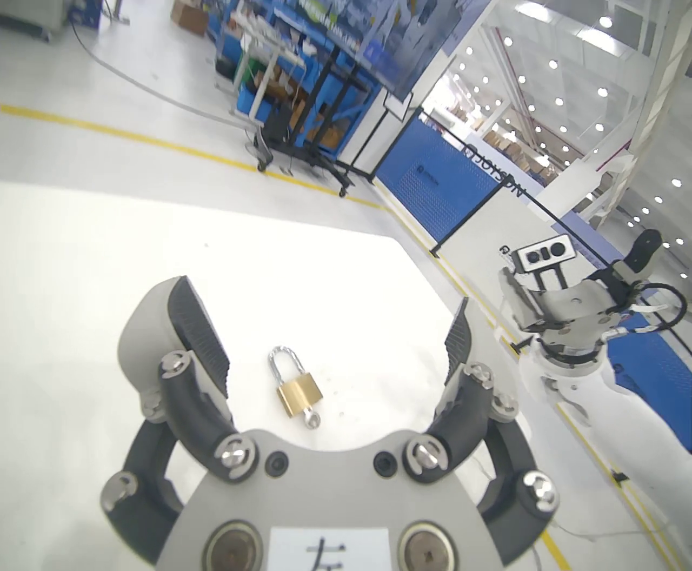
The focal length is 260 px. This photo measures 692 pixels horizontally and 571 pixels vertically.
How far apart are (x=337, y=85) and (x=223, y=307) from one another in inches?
106.19

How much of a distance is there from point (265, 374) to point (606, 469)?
3947mm

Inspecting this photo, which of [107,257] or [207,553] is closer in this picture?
[207,553]

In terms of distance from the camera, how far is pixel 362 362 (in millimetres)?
376

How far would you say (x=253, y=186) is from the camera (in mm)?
1933

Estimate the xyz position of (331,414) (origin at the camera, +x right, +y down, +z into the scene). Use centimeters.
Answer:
(-0.5, 14.8, 29.4)

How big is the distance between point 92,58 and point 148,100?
62.3 cm

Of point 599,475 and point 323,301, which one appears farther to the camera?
point 599,475

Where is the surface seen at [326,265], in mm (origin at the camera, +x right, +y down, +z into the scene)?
(-18, -38, 479)

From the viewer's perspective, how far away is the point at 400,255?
0.72 meters

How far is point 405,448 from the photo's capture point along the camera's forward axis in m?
0.06

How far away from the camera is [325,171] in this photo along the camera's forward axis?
117.03 inches

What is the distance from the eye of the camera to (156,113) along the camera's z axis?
184.5 cm

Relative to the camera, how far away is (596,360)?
28.3 cm

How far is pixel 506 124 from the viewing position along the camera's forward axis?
5.24 meters

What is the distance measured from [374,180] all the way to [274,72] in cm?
174.9

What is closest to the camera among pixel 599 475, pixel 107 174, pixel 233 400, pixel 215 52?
pixel 233 400

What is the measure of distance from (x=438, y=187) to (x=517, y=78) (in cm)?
407.9

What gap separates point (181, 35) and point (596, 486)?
7297 millimetres

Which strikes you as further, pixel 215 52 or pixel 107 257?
pixel 215 52

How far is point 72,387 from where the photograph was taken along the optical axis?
18.1 centimetres

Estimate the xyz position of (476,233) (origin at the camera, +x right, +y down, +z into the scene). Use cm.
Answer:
(153.4, -56.4, 278.3)

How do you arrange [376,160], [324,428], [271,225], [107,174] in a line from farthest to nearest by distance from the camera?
[376,160]
[107,174]
[271,225]
[324,428]
